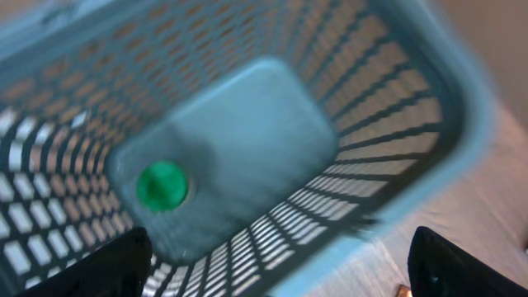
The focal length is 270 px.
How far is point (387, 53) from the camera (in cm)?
28.1
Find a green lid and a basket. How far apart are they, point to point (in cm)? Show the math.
Green lid: pixel (162, 189), depth: about 35.5 cm
Basket: pixel (308, 99), depth: about 47.6 cm
Difference in the image plane: about 25.7 cm
Depth difference = 47.6 - 35.5 = 12.1 cm
Total distance = sqrt(difference in the image plane^2 + depth difference^2) = sqrt(25.7^2 + 12.1^2) = 28.4 cm
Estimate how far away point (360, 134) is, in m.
0.395
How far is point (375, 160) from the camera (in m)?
0.326
